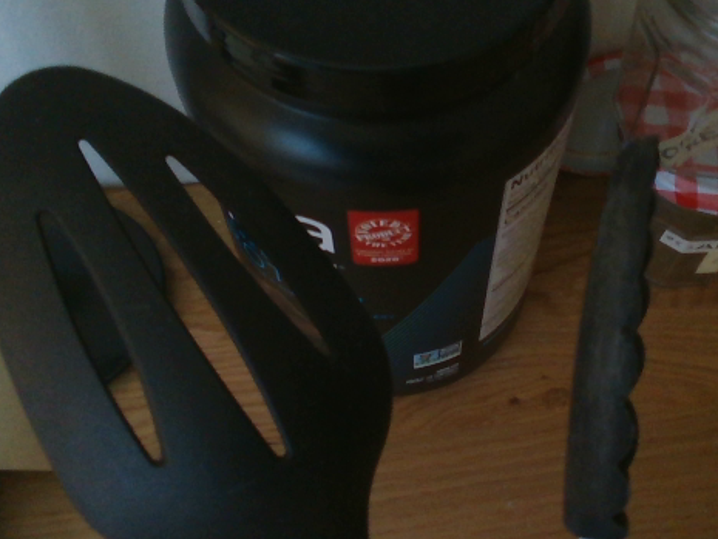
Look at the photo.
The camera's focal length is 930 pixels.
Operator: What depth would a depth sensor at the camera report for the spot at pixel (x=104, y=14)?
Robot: 37.9 cm
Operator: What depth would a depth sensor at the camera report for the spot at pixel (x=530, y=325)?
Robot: 42.5 cm
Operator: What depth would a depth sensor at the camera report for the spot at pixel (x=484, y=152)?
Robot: 25.4 cm
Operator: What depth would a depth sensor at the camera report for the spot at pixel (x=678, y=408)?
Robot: 40.5 cm
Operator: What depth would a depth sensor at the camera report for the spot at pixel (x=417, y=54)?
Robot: 22.1 cm
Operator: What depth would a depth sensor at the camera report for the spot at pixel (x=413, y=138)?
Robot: 24.5 cm
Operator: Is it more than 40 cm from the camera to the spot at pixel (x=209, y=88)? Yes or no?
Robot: no
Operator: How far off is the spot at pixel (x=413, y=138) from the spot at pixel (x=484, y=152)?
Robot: 2.2 cm
